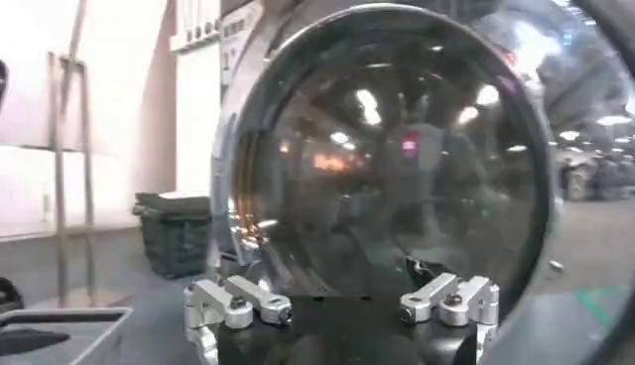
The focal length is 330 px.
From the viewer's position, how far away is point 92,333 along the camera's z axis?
2.665ft

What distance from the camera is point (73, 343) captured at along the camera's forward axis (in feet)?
2.65

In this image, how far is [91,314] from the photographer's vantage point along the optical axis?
82.3 cm
